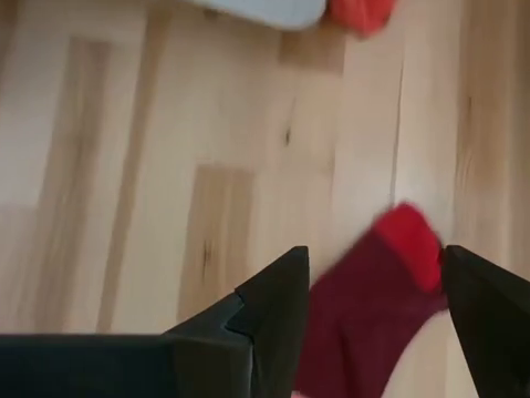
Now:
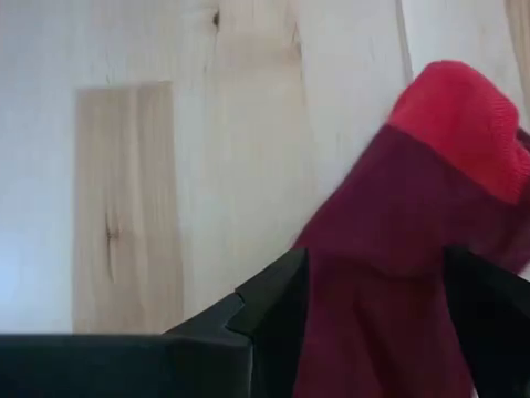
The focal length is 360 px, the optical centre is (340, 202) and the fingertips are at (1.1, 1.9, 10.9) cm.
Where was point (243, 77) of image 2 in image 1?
[297, 178]
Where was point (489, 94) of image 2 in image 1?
[430, 230]
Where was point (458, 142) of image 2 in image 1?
[410, 247]
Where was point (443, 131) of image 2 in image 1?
[403, 241]
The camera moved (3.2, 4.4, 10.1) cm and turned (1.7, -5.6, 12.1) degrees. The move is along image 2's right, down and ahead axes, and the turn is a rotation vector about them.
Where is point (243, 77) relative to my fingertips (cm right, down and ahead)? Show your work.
Match in image 1: (297, 178)
Lens distortion: small
With the camera's turn undone = (297, 178) rotated by (-1.7, 5.6, -12.1) degrees = (329, 195)
Disparity in y = 195 - 77 = 118 px
Pixels from centre = 195 - 202 = -7 px
Depth = (focal length · move down - pixels from centre · move ahead) / disparity = (360 · 4.4 - (-7) · 10.1) / 118 = (1584 - (-70.7)) / 118 = 1654.7 / 118 = 14.0 cm
Right of the camera = (x - centre x) · depth / focal length = (243 - 340) · 14.0 / 360 = -3.8 cm
Down from the camera = (y - centre y) · depth / focal length = (77 - 202) · 14.0 / 360 = -4.9 cm
Offset = (right, down, depth) - fingertips = (-3.8, -4.9, 14.0) - (1.1, 1.9, 10.9) = (-4.9, -6.8, 3.1) cm
Is that point where the fingertips would close? no
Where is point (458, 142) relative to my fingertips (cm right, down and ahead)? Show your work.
Match in image 1: (410, 247)
Lens distortion: small
With the camera's turn undone = (410, 247) rotated by (-1.7, 5.6, -12.1) degrees = (457, 239)
Disparity in y = 239 - 142 = 97 px
Pixels from centre = 239 - 202 = 37 px
Depth = (focal length · move down - pixels from centre · move ahead) / disparity = (360 · 4.4 - 37 · 10.1) / 97 = (1584 - 373.7) / 97 = 1210.3 / 97 = 12.5 cm
Right of the camera = (x - centre x) · depth / focal length = (458 - 340) · 12.5 / 360 = 4.1 cm
Down from the camera = (y - centre y) · depth / focal length = (142 - 202) · 12.5 / 360 = -2.1 cm
Offset = (right, down, depth) - fingertips = (4.1, -2.1, 12.5) - (1.1, 1.9, 10.9) = (3.0, -4.0, 1.6) cm
Is that point where the fingertips would close? no
